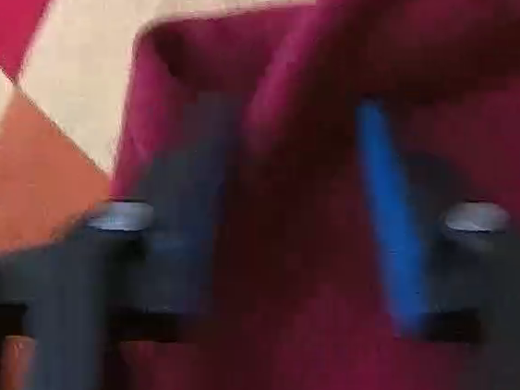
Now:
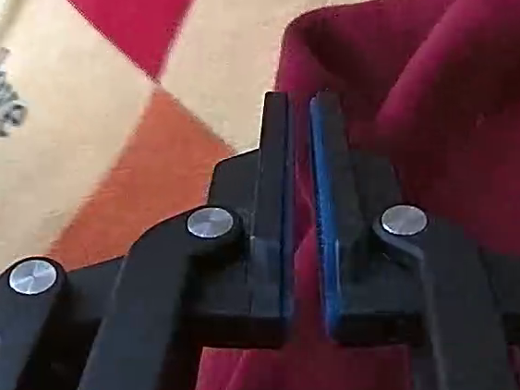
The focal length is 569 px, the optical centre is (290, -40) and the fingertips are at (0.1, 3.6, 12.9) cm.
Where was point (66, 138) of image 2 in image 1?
out of view
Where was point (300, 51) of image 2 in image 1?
[151, 60]
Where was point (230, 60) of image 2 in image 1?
[84, 65]
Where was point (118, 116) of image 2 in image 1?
out of view
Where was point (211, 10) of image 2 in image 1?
[69, 14]
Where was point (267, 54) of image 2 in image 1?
[119, 61]
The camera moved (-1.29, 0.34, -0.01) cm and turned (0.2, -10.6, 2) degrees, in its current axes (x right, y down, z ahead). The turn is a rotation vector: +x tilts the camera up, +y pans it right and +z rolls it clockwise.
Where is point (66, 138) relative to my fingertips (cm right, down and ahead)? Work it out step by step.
Same point in image 1: out of view, so can't triangulate
Estimated depth: about 20.3 cm
Right of the camera: about -8.8 cm
Down from the camera: about 7.0 cm
From the fingertips = (right, down, depth) - fingertips = (-8.8, 7.0, 20.3) - (0.1, 3.6, 12.9) = (-8.9, 3.4, 7.4) cm
Between the fingers? no
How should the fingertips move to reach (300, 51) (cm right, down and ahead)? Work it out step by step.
Same point in image 1: (151, 60)
Lens distortion: too large to triangulate
Estimated depth: about 14.2 cm
Right of the camera = (x - centre x) * depth / focal length = (300 - 290) * 14.2 / 569 = 0.2 cm
Down from the camera = (y - centre y) * depth / focal length = (51 - (-40)) * 14.2 / 569 = 2.3 cm
From the fingertips = (right, down, depth) - fingertips = (0.2, 2.3, 14.2) - (0.1, 3.6, 12.9) = (0.1, -1.3, 1.3) cm
Between the fingers? no
